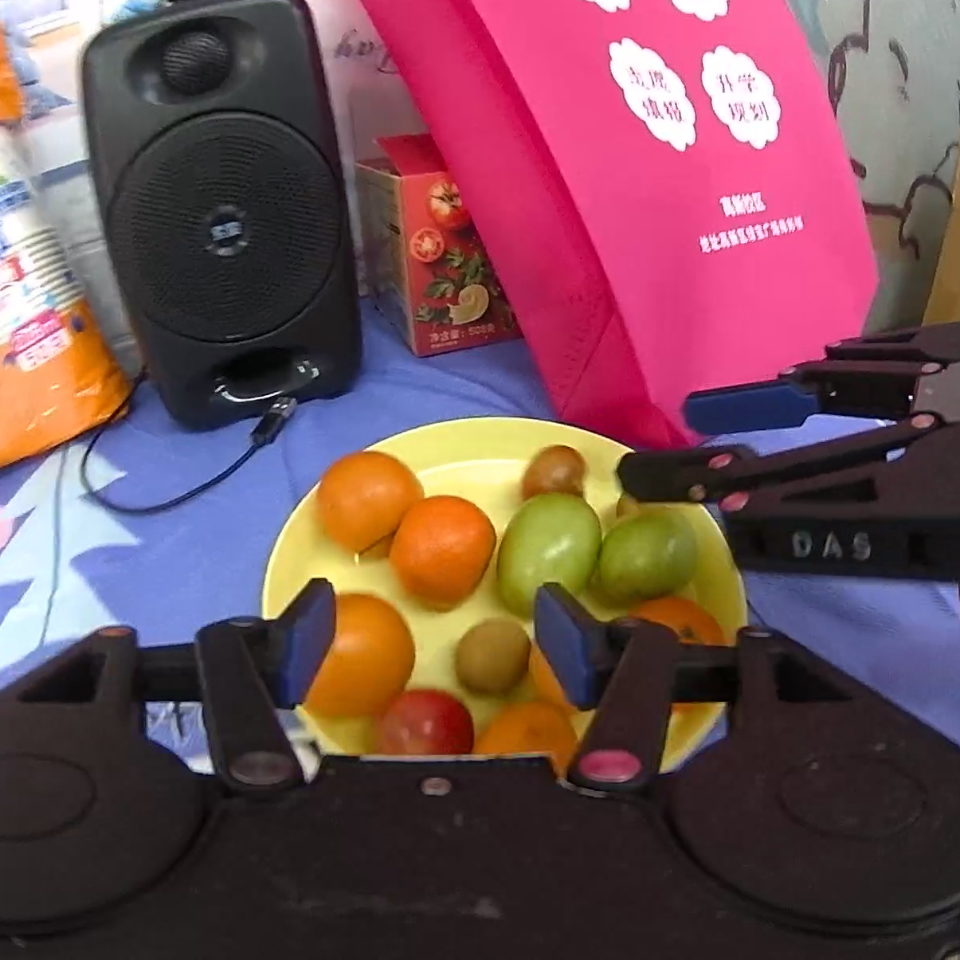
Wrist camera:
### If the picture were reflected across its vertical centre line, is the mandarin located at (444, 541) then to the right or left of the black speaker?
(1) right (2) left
(2)

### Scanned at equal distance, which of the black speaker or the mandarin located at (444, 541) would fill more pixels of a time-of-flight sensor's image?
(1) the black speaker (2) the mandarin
(1)

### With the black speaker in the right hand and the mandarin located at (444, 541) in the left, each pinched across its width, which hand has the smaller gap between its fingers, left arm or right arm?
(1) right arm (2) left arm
(2)

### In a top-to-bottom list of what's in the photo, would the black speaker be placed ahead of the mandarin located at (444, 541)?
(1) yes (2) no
(1)

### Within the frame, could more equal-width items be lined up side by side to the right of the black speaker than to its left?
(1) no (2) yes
(2)

